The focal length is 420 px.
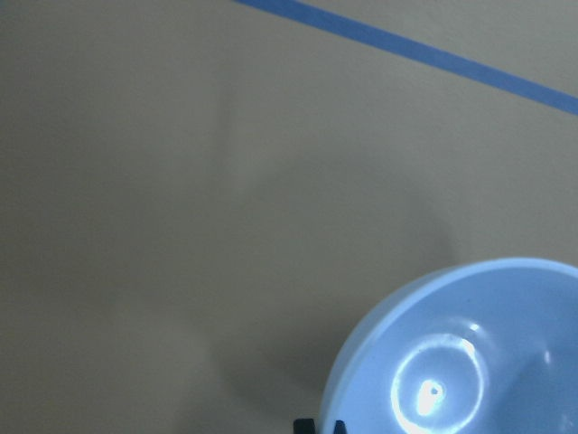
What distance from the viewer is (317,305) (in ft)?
0.71

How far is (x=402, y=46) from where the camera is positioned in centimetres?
21.9

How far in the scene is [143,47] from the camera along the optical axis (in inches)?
7.55

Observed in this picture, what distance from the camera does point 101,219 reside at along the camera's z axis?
19.2cm

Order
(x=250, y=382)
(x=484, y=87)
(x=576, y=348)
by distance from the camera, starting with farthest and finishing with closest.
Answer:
(x=484, y=87)
(x=250, y=382)
(x=576, y=348)

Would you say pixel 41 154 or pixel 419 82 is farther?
pixel 419 82

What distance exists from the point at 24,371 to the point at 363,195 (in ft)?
0.59

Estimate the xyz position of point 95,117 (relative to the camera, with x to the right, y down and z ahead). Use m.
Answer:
(-0.087, -0.045, 0.189)

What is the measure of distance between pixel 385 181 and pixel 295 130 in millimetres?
55

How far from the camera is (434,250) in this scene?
9.06 inches

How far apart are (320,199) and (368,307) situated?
0.06 m

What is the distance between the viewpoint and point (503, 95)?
235mm

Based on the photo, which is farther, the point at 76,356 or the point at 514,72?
the point at 514,72

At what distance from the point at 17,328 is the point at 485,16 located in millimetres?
283

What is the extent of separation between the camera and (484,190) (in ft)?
0.77

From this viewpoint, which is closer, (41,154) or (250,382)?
(41,154)

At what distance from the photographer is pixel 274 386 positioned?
0.21 meters

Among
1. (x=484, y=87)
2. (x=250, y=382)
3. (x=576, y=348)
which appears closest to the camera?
(x=576, y=348)

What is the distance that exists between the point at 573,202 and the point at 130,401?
0.27 meters

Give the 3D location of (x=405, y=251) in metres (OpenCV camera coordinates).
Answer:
(0.063, 0.018, 0.226)

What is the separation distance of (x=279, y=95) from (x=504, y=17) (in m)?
0.14

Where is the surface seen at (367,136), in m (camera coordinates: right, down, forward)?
(0.041, -0.042, 0.218)

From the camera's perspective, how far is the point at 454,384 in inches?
7.84
